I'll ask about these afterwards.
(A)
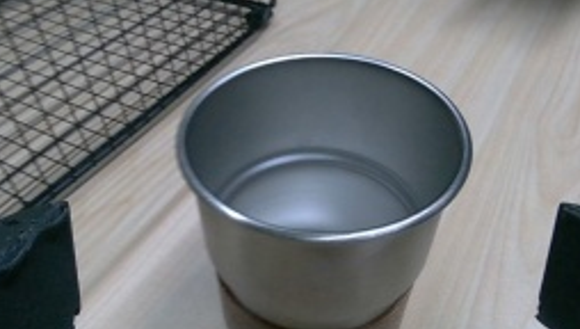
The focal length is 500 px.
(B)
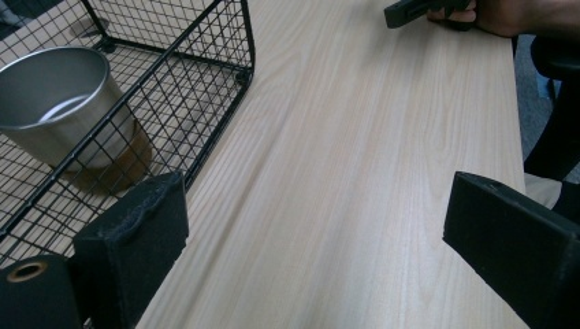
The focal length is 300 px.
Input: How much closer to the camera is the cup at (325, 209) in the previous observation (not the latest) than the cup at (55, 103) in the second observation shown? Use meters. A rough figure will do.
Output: 0.05 m
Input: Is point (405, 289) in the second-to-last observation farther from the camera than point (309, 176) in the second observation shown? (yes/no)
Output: no
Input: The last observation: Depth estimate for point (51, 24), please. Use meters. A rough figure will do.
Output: 0.40 m
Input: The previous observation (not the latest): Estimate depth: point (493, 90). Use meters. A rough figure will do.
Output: 0.30 m
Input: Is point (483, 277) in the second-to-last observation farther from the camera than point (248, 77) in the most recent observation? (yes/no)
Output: no
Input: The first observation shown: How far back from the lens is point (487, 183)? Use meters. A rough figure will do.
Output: 0.24 m
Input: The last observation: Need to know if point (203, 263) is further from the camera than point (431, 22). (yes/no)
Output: no
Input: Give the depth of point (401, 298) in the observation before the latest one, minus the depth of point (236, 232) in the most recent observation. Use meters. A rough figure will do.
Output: -0.08 m
